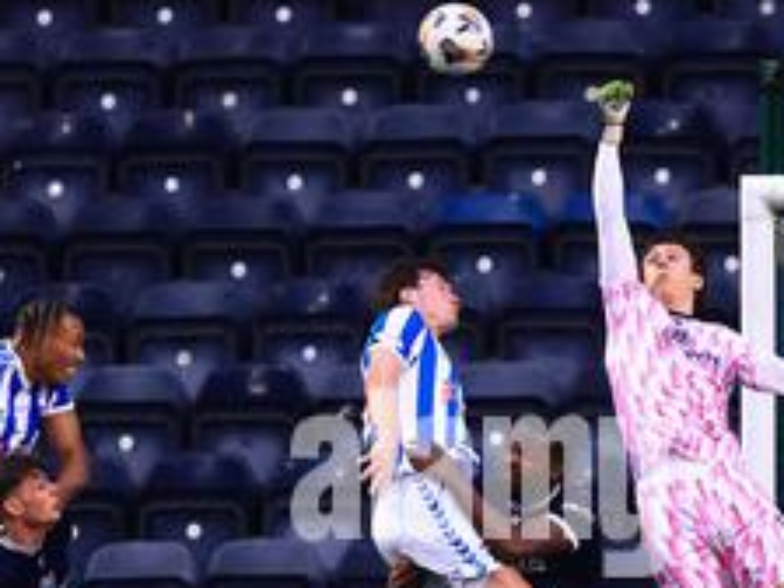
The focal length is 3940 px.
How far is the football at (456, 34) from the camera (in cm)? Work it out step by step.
Opposite edges: (416, 38), (494, 38)
Physical size ~ 31.1 cm
Apparent size = 494 - 416 = 78 px
Depth = focal length * physical size / apparent size = 3940 * 31.1 / 78 = 1570.9 cm
